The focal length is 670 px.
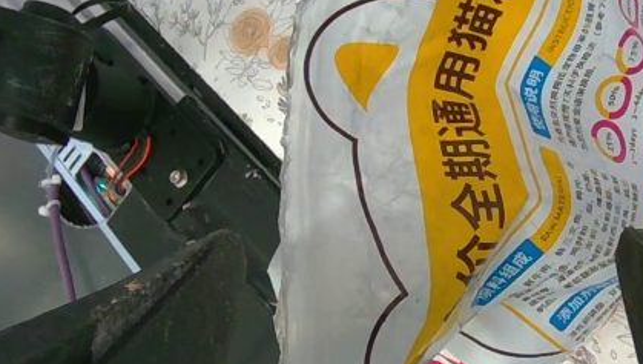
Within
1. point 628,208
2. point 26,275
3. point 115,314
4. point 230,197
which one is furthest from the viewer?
point 26,275

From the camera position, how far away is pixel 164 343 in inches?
4.51

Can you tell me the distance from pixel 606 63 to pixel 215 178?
35.7 cm

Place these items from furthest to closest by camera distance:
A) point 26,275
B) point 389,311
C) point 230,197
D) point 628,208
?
point 26,275, point 230,197, point 628,208, point 389,311

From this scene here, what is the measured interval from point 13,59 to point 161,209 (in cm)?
15.4

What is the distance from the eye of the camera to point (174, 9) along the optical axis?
23.36 inches

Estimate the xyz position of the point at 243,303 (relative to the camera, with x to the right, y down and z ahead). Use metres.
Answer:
(-0.054, 0.088, 0.499)

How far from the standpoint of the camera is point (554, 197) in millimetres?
210

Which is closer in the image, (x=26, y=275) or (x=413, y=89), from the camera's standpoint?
(x=413, y=89)

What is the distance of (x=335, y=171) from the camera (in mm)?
182

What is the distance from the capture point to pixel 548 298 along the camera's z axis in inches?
9.25

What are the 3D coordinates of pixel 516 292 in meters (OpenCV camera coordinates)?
(0.068, 0.038, 0.224)

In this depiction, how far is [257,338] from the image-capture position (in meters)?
0.488

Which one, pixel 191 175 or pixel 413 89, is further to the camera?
pixel 191 175

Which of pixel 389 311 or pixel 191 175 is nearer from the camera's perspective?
pixel 389 311

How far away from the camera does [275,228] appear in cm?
50.0

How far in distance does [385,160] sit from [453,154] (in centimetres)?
2.3

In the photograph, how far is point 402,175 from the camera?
0.621 feet

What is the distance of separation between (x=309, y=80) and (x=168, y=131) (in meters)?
0.392

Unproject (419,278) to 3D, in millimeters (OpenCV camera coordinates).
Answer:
(28, 27, 187)

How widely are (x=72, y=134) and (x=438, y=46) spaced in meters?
0.401

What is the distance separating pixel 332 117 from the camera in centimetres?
18.4
